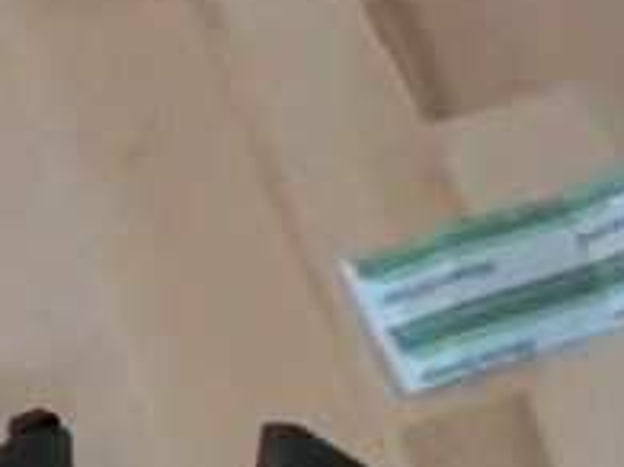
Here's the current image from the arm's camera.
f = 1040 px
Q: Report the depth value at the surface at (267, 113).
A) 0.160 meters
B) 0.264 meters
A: B)
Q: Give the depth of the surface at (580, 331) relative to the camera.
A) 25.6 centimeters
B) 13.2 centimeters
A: A)
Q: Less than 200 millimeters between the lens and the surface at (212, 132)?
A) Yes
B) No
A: B)
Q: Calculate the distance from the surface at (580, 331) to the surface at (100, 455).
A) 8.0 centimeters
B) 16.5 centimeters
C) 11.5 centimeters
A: C)
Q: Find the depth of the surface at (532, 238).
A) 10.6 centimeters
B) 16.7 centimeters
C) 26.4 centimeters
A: C)
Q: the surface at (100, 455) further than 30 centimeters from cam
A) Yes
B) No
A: B)
